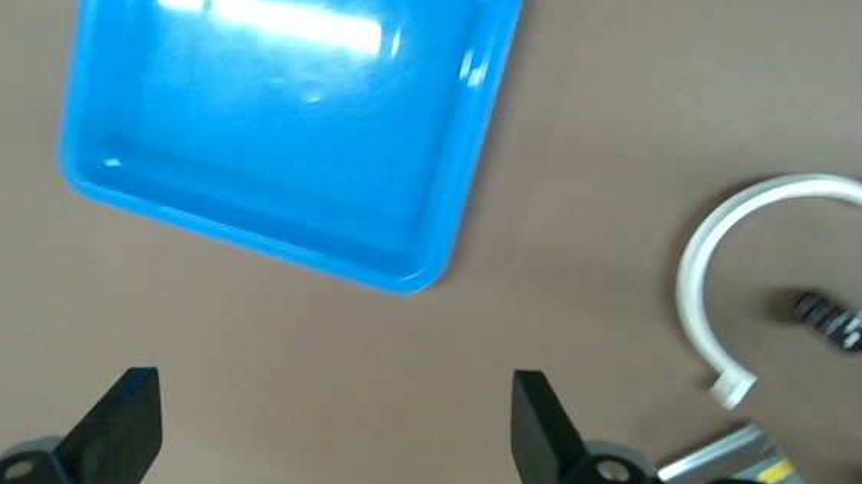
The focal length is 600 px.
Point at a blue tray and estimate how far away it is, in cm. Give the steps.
Position in the image: (287, 65)
Opposite edges: (78, 21), (484, 130)
Size in the image = √((484 − 78)² + (130 − 21)²) = 420 px
Actual size ≈ 33.2 cm
Distance = focal length × actual size ÷ size in the image = 600 × 33.2 ÷ 420 = 47.4 cm
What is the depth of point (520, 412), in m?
0.14
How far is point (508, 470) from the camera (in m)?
0.50
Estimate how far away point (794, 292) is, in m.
0.44
